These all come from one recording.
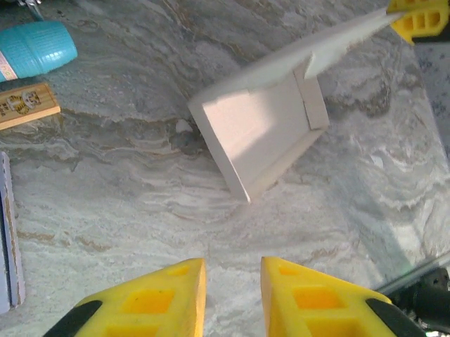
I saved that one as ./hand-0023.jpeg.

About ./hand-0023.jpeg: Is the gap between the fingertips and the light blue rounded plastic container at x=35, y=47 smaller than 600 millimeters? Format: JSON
{"estimate": true}
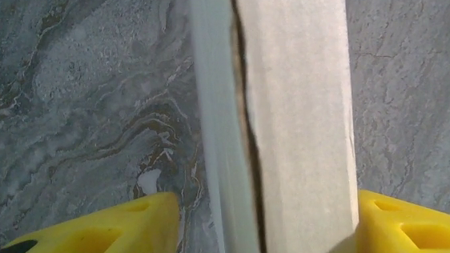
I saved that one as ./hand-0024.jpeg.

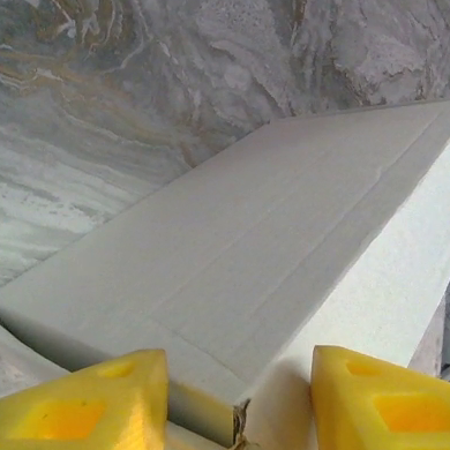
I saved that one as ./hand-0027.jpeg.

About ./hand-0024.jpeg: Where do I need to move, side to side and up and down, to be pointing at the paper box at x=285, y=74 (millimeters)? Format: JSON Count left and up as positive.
{"left_mm": -5, "up_mm": 45}
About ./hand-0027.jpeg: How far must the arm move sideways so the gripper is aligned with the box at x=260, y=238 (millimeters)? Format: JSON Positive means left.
{"left_mm": -7}
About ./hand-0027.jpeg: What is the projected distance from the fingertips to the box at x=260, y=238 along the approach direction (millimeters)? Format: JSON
{"estimate_mm": 57}
